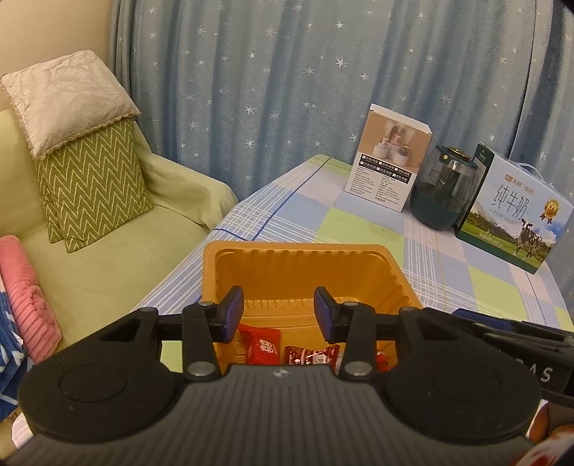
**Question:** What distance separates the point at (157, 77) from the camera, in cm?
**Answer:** 87.4 cm

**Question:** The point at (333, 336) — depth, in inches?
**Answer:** 3.9 in

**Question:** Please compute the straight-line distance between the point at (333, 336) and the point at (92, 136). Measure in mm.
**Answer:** 905 mm

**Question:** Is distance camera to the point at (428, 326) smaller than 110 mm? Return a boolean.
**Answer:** true

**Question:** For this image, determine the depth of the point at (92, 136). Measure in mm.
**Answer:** 664 mm

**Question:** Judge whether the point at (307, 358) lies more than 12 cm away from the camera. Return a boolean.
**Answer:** true

